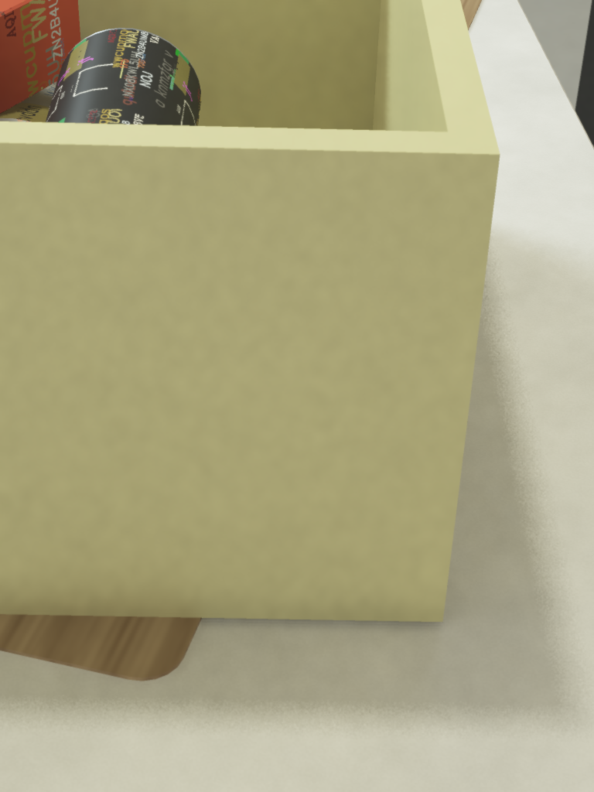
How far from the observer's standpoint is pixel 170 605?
0.462 meters

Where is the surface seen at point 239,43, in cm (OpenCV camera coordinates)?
(-2.6, -16.2, 65.0)

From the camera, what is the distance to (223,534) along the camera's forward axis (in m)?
0.443

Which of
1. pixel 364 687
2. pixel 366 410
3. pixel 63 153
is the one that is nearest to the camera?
pixel 63 153

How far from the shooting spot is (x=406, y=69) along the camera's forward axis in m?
0.502

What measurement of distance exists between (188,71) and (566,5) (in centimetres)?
281.1

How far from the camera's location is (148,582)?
0.456 metres

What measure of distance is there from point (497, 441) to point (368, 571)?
0.382 feet

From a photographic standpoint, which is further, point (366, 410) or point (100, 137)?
point (366, 410)

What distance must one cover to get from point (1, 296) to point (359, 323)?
0.327 feet

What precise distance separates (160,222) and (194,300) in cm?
2.6

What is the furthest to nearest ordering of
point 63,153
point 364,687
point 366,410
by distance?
point 364,687 → point 366,410 → point 63,153

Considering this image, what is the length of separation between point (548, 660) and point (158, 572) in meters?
0.129

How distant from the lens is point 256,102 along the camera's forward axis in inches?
26.25

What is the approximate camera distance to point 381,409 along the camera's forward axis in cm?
41.5

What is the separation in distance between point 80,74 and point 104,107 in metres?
0.029

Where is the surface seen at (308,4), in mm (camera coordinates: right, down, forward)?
(5, -177, 639)

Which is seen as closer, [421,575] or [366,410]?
[366,410]

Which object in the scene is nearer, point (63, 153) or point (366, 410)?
point (63, 153)

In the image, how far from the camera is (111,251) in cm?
38.3

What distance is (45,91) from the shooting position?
57.5cm

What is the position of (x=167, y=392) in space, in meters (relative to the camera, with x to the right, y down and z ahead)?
(-0.038, -0.001, 0.411)

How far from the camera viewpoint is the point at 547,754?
0.425 metres
